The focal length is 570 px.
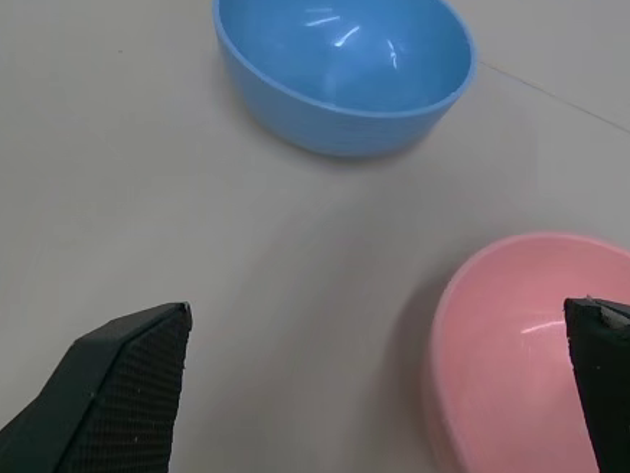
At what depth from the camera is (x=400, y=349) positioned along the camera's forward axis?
24.8 cm

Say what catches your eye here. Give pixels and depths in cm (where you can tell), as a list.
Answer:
- blue bowl (345,49): 33.4 cm
- pink bowl (567,403)

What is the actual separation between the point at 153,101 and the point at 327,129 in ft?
0.359

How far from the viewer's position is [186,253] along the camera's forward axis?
25.8 centimetres

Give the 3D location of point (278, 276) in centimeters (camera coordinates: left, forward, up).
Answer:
(1.6, 25.9, -1.8)

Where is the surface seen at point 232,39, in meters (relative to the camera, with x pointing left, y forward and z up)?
(0.042, 0.294, 0.100)

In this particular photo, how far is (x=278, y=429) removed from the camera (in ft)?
0.718

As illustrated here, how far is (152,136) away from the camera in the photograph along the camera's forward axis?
0.972ft

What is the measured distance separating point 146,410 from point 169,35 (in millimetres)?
313

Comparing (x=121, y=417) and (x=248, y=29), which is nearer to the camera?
(x=121, y=417)

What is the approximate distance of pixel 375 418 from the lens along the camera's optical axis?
0.228m

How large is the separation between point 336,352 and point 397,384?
0.029 meters

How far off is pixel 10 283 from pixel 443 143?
23.5 centimetres

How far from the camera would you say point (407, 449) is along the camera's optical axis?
22.4cm

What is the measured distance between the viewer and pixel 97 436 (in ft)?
0.213

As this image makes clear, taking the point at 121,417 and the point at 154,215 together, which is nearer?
the point at 121,417

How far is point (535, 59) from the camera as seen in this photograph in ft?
1.331

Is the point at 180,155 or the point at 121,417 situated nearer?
the point at 121,417
